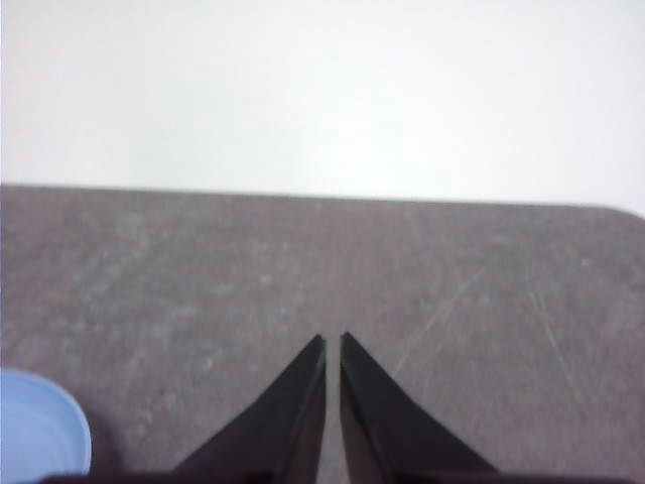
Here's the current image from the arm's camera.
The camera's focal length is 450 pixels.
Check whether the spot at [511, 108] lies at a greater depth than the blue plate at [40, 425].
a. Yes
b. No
a. Yes
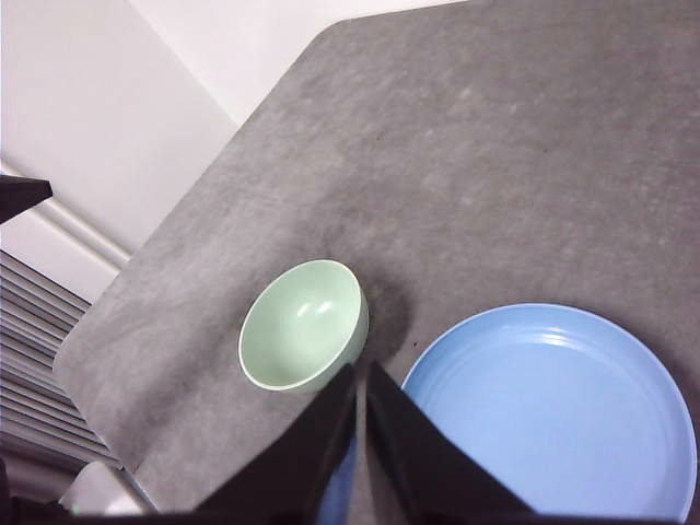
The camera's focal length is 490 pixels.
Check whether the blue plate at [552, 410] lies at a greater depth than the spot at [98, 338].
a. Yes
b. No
b. No
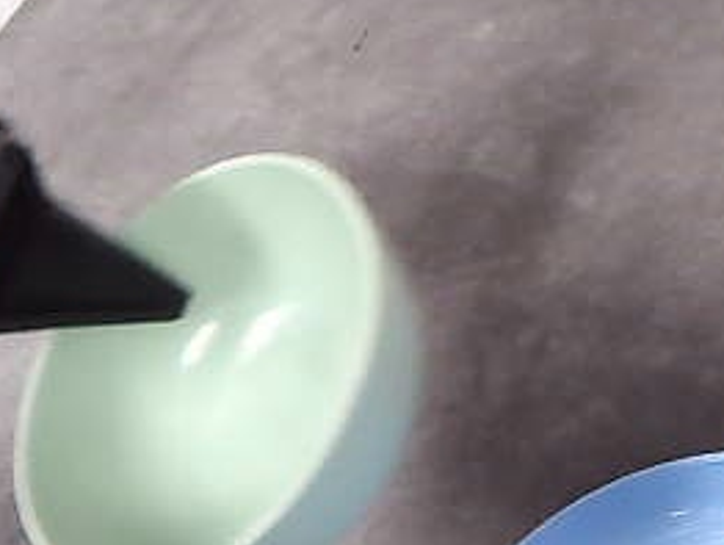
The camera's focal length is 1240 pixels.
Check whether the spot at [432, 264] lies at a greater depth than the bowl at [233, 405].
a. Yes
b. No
a. Yes
